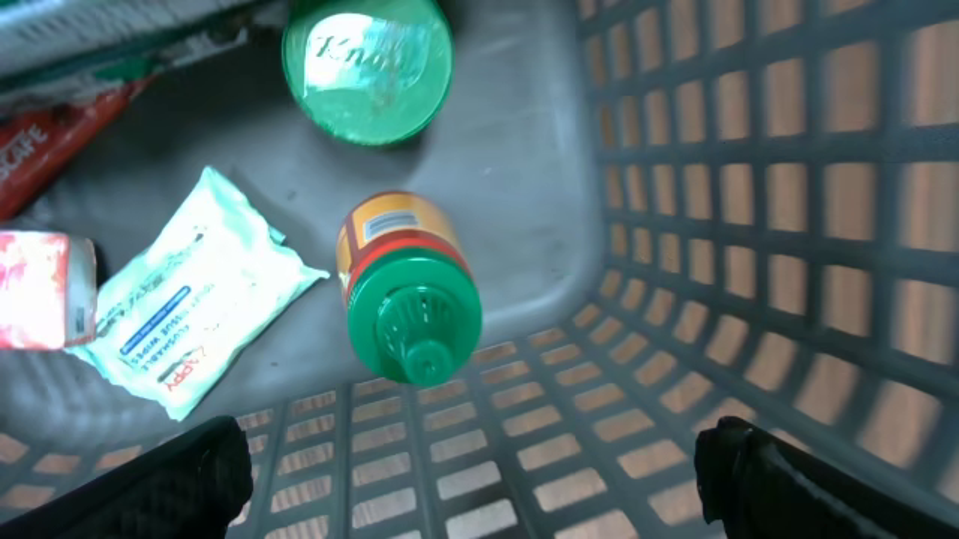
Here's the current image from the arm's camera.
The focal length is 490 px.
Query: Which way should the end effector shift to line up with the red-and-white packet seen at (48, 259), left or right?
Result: left
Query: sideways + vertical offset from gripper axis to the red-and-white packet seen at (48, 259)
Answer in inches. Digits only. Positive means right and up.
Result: -8.0, -0.9
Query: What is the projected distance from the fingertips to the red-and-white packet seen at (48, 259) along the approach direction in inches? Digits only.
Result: 5.3
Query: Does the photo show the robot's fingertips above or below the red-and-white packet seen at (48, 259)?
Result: below
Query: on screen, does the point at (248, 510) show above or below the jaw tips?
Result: below
